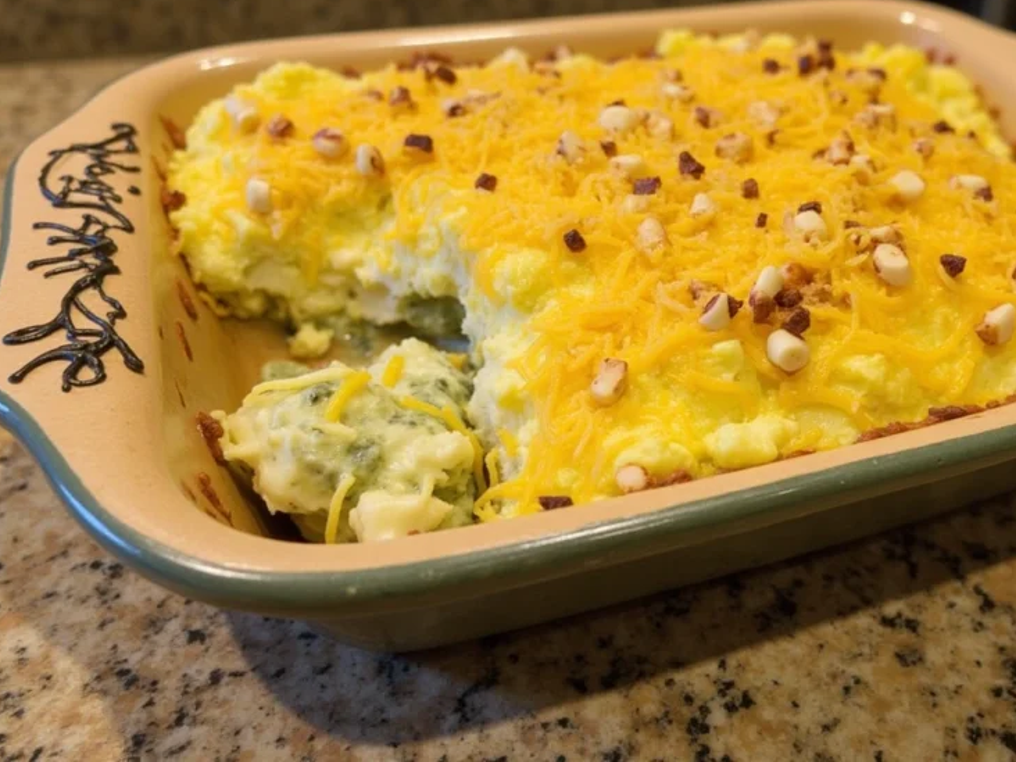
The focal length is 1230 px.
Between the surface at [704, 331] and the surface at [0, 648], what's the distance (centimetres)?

19.0 centimeters.

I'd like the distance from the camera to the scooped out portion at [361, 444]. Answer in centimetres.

30.7 centimeters.

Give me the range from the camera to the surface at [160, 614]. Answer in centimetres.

31.4 centimeters.

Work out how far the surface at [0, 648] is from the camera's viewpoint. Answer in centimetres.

30.2 centimeters.

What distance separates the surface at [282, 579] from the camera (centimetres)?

24.0 centimeters.

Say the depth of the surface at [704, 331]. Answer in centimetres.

31.3 centimeters.

